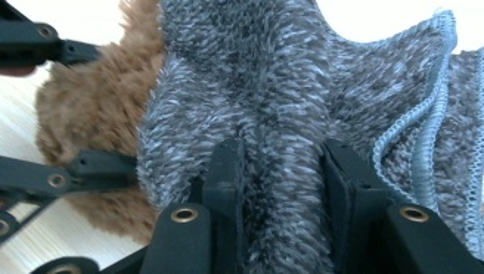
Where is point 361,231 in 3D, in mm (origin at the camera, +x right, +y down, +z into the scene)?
(29, 23, 75)

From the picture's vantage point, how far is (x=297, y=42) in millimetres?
95

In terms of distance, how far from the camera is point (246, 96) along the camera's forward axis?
0.357 feet

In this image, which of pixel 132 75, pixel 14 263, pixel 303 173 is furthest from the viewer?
pixel 14 263

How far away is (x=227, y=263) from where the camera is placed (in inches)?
3.00

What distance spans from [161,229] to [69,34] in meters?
0.245

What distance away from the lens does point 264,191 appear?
0.092 metres

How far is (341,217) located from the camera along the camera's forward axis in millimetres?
78

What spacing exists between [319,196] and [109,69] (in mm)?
102

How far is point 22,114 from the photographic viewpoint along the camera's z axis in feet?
0.758

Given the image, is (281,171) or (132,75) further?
(132,75)

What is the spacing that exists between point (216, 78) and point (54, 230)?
0.161 metres

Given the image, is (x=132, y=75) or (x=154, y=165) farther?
(x=132, y=75)

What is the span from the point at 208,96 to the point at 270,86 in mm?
26

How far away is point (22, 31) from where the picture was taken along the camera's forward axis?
0.127 metres

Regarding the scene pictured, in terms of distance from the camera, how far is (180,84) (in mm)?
114

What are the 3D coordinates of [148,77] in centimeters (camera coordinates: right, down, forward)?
(-3.8, -2.5, 13.4)

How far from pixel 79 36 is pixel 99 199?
160mm

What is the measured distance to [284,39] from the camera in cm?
9.6

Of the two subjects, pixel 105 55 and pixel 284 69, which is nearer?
pixel 284 69

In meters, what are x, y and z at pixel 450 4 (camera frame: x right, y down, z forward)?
(0.194, -0.122, 0.290)

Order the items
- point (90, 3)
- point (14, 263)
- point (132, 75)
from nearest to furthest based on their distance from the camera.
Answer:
point (132, 75) < point (14, 263) < point (90, 3)

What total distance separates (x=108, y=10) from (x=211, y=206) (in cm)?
24.7
